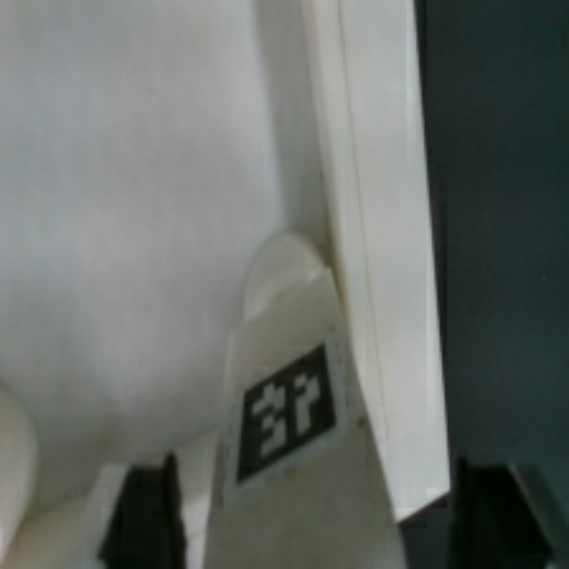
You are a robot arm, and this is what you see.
Camera-wise, the spot at pixel (278, 69) or the spot at pixel (313, 501), which is closer?
(A) the spot at pixel (278, 69) (B) the spot at pixel (313, 501)

(B)

Please verify whether the lens is less than 7 cm from the tabletop at pixel (128, 204).
(A) Yes (B) No

(B)

What's the camera's distance to the spot at pixel (290, 80)?
(A) 13.9 cm (B) 6.4 cm

(A)

Distance of the spot at pixel (252, 135) from the lens?
(A) 14.1 cm (B) 27.1 cm (C) 100.8 cm (D) 52.3 cm

(A)

between the spot at pixel (265, 92) and the spot at pixel (356, 143) which is further from camera
(A) the spot at pixel (356, 143) (B) the spot at pixel (265, 92)

(B)

Compute the depth of the spot at pixel (262, 265) in camera coordinates.
(A) 9.9 cm (B) 14.3 cm (C) 20.7 cm (D) 6.8 cm

(B)

